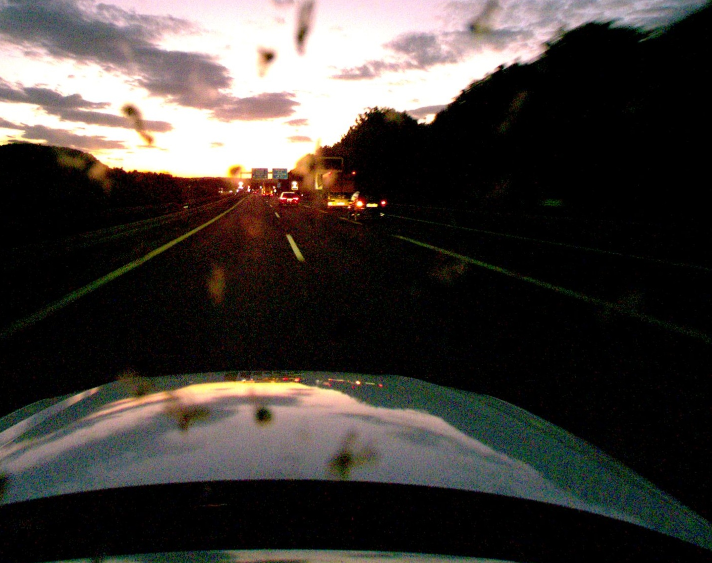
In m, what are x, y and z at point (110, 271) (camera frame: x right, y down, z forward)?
(-4.98, -0.11, 9.26)

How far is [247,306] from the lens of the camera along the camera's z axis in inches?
262

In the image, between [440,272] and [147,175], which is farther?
[147,175]

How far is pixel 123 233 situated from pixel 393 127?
62704mm

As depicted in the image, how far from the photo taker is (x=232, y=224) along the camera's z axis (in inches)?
899

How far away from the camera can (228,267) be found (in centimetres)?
981

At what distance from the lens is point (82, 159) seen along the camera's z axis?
10.5m

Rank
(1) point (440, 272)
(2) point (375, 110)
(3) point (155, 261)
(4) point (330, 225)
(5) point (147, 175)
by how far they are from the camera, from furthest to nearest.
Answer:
(2) point (375, 110) → (4) point (330, 225) → (5) point (147, 175) → (3) point (155, 261) → (1) point (440, 272)

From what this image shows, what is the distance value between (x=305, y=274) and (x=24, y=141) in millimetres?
6977

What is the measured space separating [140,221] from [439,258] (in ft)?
29.2

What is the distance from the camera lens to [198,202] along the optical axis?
26230mm

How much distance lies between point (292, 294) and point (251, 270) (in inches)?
90.2

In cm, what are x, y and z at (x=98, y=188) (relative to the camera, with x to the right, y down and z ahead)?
(-742, -253, 1270)

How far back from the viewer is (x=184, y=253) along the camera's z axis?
466 inches

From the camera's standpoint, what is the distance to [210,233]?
17.8m

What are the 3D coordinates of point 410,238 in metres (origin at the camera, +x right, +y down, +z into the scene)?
(1.71, -1.38, 16.05)

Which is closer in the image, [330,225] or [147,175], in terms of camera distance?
[147,175]

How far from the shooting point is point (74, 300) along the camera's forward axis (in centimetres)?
634

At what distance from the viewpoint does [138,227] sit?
13266 mm

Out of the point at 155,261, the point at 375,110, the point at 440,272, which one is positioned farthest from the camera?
the point at 375,110

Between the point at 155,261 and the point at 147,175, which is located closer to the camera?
the point at 155,261

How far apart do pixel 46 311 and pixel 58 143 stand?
6215 millimetres

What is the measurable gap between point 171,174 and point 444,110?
42.6 metres
